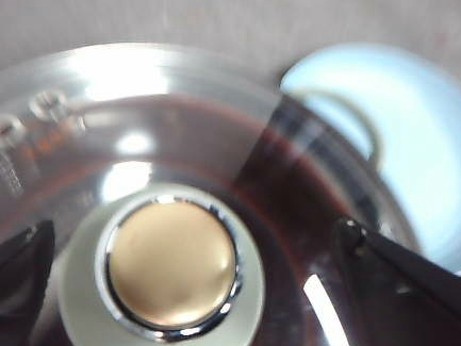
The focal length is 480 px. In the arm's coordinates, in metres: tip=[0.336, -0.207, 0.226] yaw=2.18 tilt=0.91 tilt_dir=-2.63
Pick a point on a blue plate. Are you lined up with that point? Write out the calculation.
Blue plate: pixel (434, 146)
Going straight down, the gripper lands at: (187, 256)
Gap right in the picture ≈ 0.235 m
Gap up in the picture ≈ 0.164 m
Picture right, in the arm's axes = (cos(yaw), sin(yaw)) = (cos(2.18), sin(2.18)) = (-0.572, 0.820)
Picture up, in the arm's axes = (-sin(yaw), cos(yaw)) = (-0.820, -0.572)
Move = gap right × picture right + gap up × picture up = 0.235 × (-0.572, 0.820) + 0.164 × (-0.820, -0.572) = (-0.269, 0.099) m
Target = tip + move = (0.336, -0.207) + (-0.269, 0.099) = (0.067, -0.108) m
Length of the move = √((-0.269)² + 0.099²) = 0.287 m
Lined up (within 0.02 m)? 0.287 ≥ 0.02, so no
